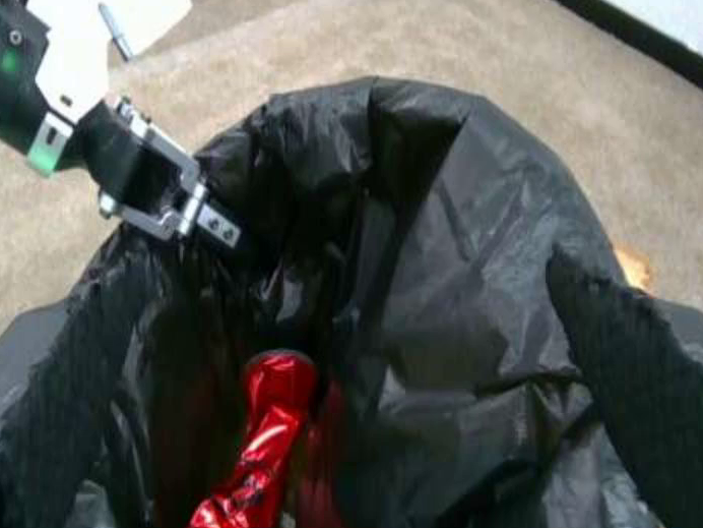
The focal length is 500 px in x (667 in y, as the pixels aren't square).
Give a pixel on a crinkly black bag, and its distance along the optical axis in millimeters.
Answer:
[430, 245], 214 millimeters

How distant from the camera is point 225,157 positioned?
272 millimetres

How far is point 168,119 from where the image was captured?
0.854m

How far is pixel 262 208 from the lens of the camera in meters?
0.288

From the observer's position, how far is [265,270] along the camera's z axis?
0.303 m

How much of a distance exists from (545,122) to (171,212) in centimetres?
92.9

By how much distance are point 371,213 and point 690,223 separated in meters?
0.866

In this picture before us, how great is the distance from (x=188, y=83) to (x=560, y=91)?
782 millimetres

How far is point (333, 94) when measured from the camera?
263 millimetres

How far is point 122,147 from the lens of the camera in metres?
0.226

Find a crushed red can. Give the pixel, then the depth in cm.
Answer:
(252, 477), 27.1 cm

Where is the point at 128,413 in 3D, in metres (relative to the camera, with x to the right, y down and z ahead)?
(-0.116, 0.059, 0.248)

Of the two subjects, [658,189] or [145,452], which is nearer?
[145,452]

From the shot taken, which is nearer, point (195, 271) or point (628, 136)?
point (195, 271)

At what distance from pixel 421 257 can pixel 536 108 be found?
37.02 inches

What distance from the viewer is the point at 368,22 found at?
3.797 ft

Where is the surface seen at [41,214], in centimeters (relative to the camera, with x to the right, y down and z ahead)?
(-45.9, -5.6, 69.3)

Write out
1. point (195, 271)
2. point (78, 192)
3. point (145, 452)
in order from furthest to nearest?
point (78, 192) > point (195, 271) > point (145, 452)

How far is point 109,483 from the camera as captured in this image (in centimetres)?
23.6
